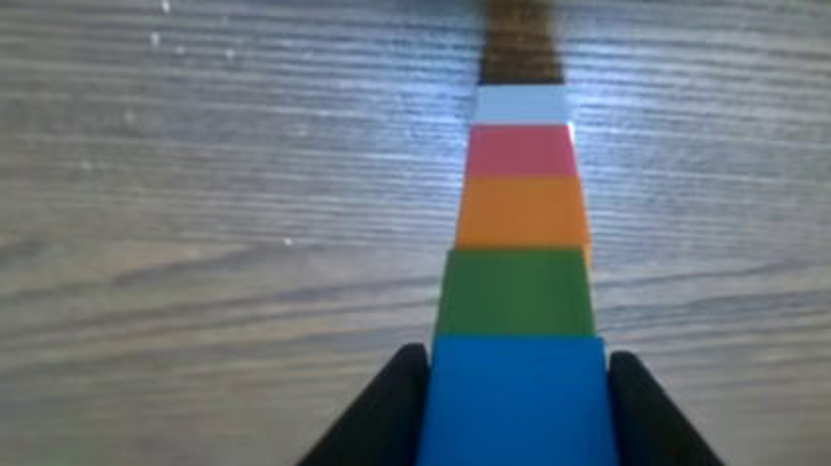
Question: Work out how far the green cube is from the camera's viewpoint. Roughly is fine.
Answer: 10 cm

Question: up or down in the cam view to aim at the green cube
Answer: Up

